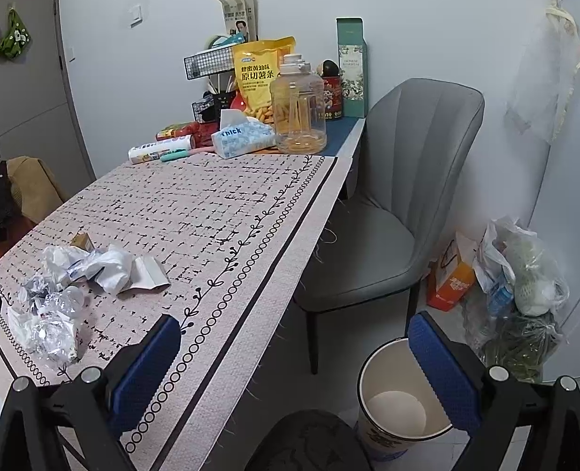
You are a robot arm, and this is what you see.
Which has more distance from the camera: the spot at (400, 168) or the spot at (134, 359)?

The spot at (400, 168).

dist the spot at (517, 312) to the spot at (134, 359)?

99.7 centimetres.

The spot at (226, 210) is less than 100 centimetres from camera, true? (yes/no)

Yes.

depth of the spot at (517, 312)

67.7 centimetres.

